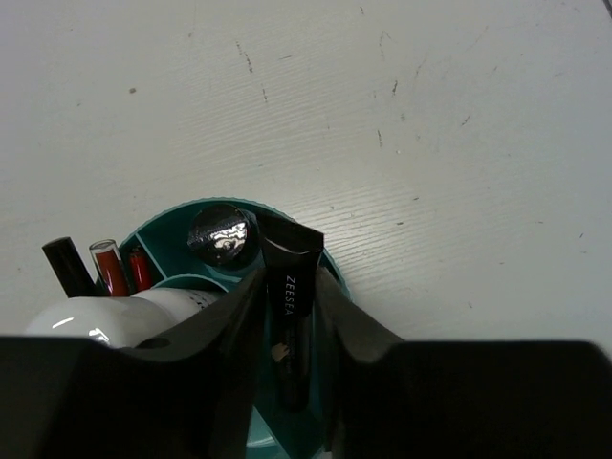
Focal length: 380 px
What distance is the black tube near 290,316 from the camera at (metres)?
0.137
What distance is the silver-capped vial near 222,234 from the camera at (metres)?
0.167
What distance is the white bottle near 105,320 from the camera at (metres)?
0.099
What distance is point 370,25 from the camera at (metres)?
0.309
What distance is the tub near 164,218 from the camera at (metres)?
0.207
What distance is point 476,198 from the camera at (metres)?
0.268
